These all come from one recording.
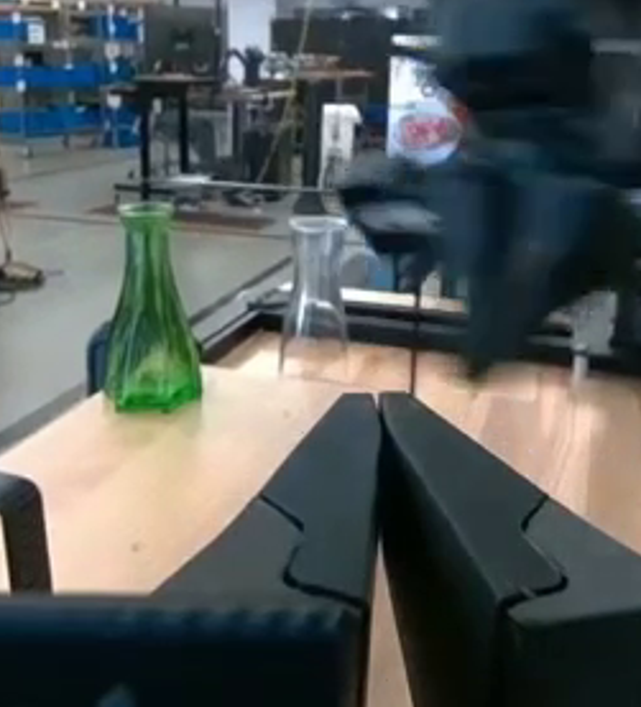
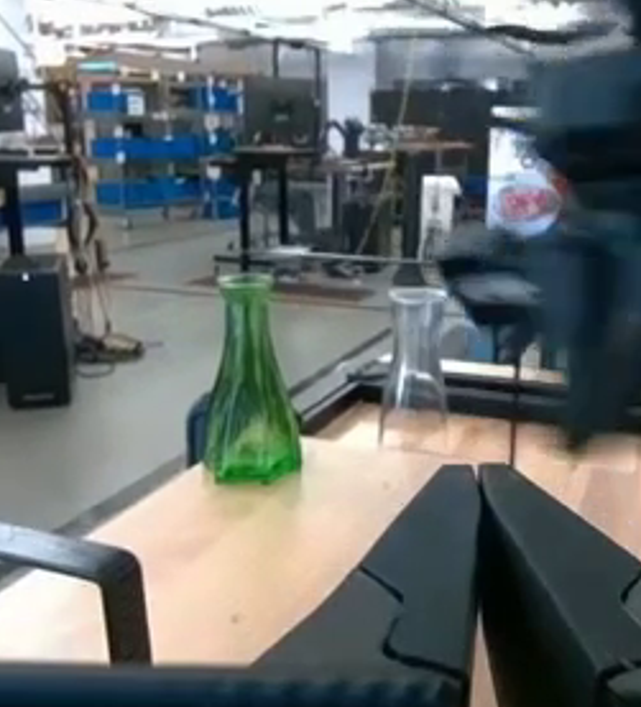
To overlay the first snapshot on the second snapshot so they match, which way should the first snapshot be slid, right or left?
right
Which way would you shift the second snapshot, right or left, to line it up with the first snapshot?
left
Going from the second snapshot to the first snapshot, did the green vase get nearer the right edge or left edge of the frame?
left edge
